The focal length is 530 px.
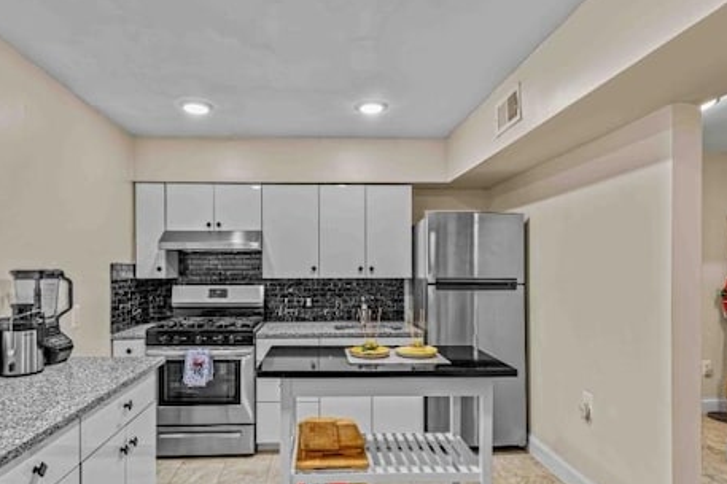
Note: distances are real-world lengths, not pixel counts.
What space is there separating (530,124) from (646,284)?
0.97 metres

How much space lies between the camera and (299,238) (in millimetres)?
4403

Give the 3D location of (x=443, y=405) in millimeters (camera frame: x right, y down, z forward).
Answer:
(591, 1225, 4019)

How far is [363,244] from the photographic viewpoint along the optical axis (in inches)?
176

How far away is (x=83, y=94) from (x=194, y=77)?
0.81 meters

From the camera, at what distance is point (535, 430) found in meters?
3.93

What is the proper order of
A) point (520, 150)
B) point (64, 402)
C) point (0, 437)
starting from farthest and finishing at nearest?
point (520, 150)
point (64, 402)
point (0, 437)

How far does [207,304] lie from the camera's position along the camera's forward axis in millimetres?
4513

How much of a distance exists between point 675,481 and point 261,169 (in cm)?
338

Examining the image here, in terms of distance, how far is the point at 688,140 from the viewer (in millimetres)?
2436

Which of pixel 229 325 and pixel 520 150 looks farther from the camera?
pixel 229 325

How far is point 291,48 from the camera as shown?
8.53ft

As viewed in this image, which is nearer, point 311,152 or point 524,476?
point 524,476

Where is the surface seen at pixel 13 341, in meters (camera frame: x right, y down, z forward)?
(-1.44, 0.41, 2.13)

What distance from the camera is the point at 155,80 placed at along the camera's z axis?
3005 millimetres

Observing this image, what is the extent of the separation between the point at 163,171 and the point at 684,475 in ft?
12.9

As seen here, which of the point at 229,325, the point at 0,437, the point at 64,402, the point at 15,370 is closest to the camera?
the point at 0,437

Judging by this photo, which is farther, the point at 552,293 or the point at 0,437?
the point at 552,293

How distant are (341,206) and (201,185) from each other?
1.16 meters

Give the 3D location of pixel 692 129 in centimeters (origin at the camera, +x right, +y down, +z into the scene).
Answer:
(145, -49, 244)

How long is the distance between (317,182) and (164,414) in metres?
2.13

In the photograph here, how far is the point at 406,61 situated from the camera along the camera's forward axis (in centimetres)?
279

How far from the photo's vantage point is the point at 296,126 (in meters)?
4.02
